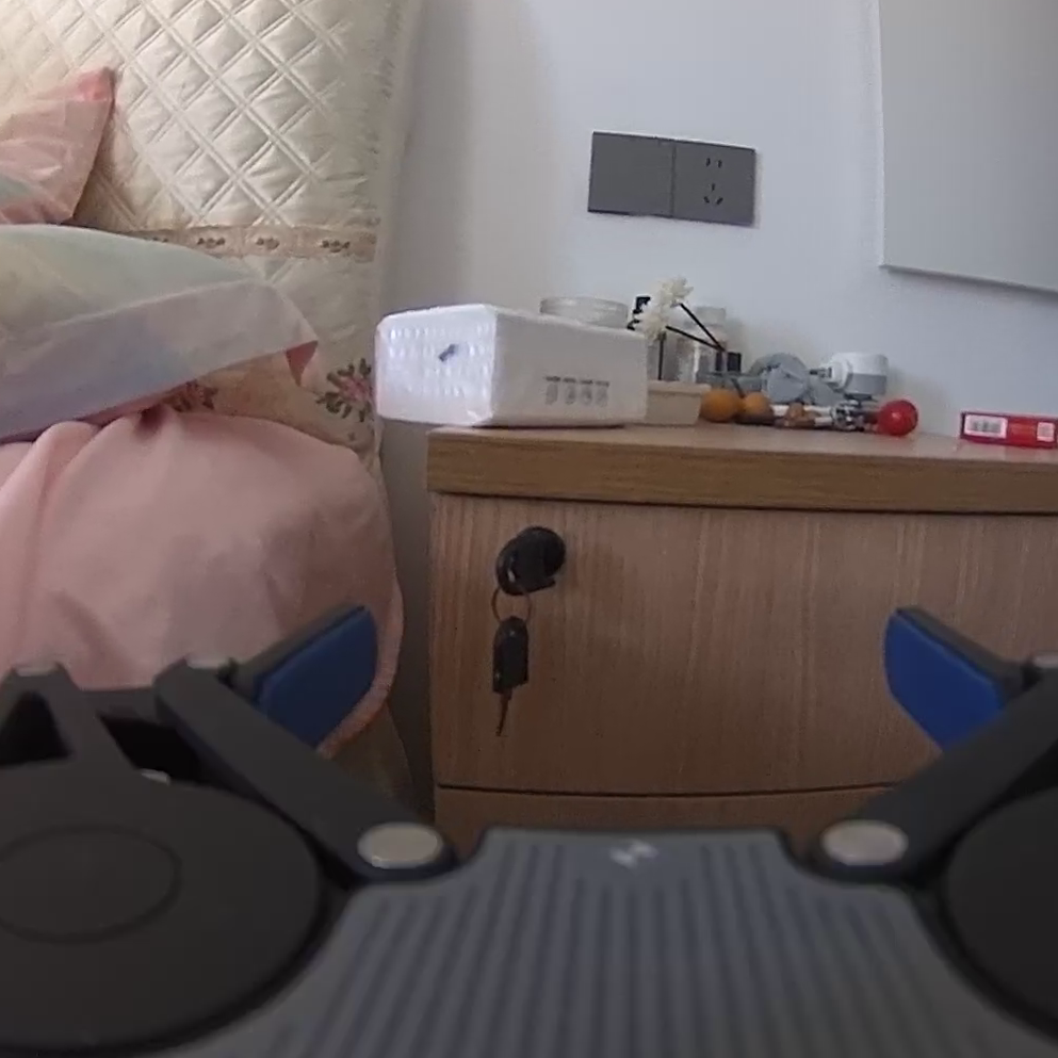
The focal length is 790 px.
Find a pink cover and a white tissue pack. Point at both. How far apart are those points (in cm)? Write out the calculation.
Pink cover: pixel (120, 549), depth: about 22.9 cm
White tissue pack: pixel (452, 367), depth: about 37.8 cm
Offset in the image plane: about 11.5 cm
Depth offset = 37.8 - 22.9 = 14.9 cm
Distance = sqrt(offset in the image plane^2 + depth offset^2) = sqrt(11.5^2 + 14.9^2) = 18.8 cm
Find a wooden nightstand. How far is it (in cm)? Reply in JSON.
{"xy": [706, 631], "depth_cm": 35.0}
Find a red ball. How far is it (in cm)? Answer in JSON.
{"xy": [901, 409], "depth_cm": 59.3}
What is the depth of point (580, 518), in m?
0.342
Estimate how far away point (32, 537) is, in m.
0.185
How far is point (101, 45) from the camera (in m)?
0.578
